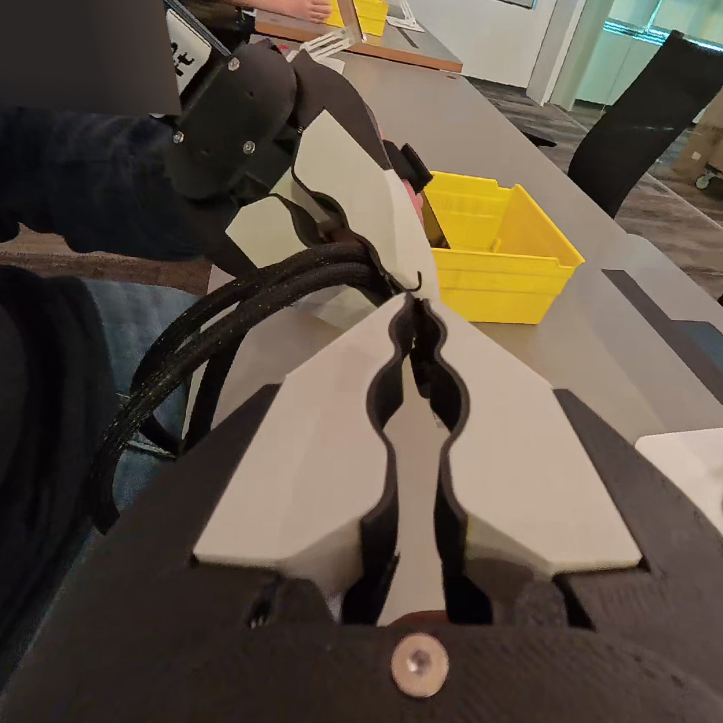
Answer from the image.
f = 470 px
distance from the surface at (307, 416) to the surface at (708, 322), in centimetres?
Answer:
76.3
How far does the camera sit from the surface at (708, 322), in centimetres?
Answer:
63.5
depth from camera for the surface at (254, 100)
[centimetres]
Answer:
19.7
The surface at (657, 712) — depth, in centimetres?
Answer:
4.4
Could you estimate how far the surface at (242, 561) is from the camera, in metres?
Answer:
0.067
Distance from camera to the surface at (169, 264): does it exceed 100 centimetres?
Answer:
yes
